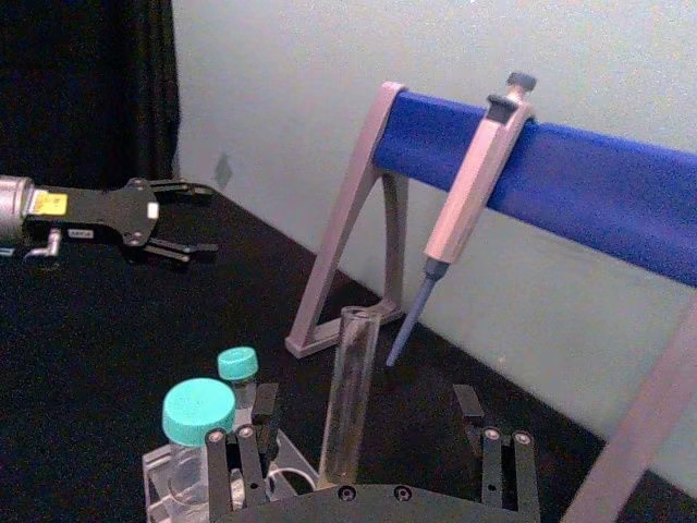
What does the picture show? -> A robot gripper's view of a dark table with a pipette hanging on a blue and grey stand, a clear glass tube, two teal-capped tubes in a clear rack, and another robot gripper on the left.
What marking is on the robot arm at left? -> It has a yellow label near the base of its black gripper.
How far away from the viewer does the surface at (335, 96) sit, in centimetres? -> Approximately 58.0 cm
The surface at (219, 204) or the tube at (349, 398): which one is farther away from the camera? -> The surface at (219, 204)
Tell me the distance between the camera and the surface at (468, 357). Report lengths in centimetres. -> Approximately 48.5 cm
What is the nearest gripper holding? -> Nothing, its fingers are open.
